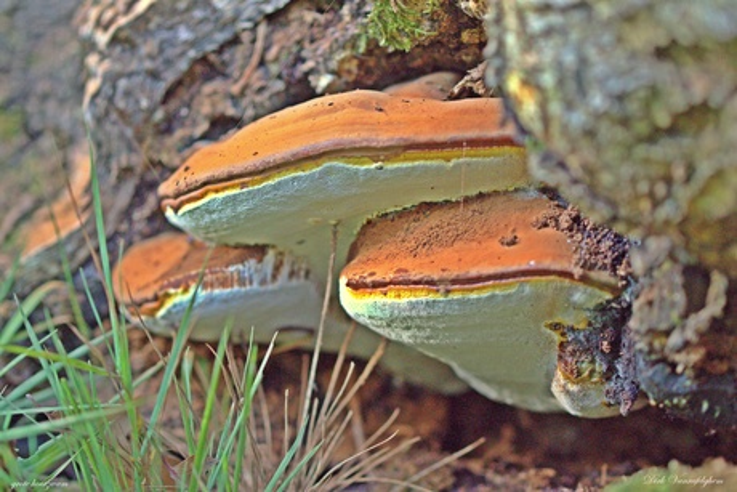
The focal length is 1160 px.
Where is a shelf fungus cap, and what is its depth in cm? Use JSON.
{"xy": [342, 170], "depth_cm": 47.9}
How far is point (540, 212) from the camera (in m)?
0.491
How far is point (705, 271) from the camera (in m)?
0.421
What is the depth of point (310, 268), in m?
0.587
